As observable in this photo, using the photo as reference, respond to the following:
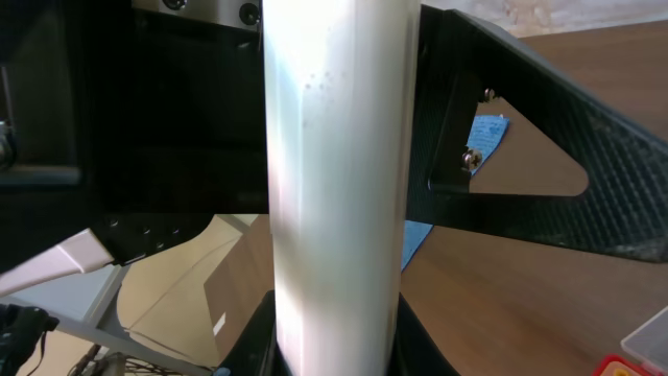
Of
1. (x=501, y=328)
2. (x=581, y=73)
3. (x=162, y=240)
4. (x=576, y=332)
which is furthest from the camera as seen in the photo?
(x=581, y=73)

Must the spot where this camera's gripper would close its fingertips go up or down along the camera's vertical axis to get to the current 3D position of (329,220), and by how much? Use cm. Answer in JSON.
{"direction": "up", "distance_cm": 2.9}

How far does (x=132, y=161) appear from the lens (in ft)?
0.296

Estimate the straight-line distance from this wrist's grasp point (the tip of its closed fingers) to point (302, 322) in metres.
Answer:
0.032

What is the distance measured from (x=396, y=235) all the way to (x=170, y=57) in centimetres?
7.6

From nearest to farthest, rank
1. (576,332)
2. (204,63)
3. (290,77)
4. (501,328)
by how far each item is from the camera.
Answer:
(290,77), (204,63), (576,332), (501,328)

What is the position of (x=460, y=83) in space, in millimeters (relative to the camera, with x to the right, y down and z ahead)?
(39, -32, 103)

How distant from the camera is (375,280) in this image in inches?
2.56

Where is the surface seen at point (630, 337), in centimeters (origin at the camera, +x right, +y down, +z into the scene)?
(23.5, 11.6, 26.7)

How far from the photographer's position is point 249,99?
0.335 feet

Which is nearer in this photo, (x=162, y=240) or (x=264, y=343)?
(x=264, y=343)

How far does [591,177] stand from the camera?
6.7cm

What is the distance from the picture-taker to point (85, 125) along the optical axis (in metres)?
0.076

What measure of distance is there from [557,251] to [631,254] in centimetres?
35.1

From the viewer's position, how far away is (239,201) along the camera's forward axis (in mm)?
105

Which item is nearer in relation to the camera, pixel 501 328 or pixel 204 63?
pixel 204 63

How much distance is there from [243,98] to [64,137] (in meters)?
0.045

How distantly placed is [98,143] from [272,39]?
1.97 inches

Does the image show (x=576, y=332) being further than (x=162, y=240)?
Yes

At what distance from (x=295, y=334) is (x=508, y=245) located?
391 millimetres

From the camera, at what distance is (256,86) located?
10.3 cm

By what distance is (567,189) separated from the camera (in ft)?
1.271

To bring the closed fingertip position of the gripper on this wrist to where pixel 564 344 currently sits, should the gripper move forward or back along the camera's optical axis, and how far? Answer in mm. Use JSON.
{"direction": "forward", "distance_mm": 209}

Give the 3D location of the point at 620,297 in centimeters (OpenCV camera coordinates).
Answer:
(25.5, 9.5, 30.0)

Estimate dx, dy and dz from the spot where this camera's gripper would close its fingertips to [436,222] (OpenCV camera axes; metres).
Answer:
(0.034, -0.024, 0.014)

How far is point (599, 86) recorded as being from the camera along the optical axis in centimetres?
43.6
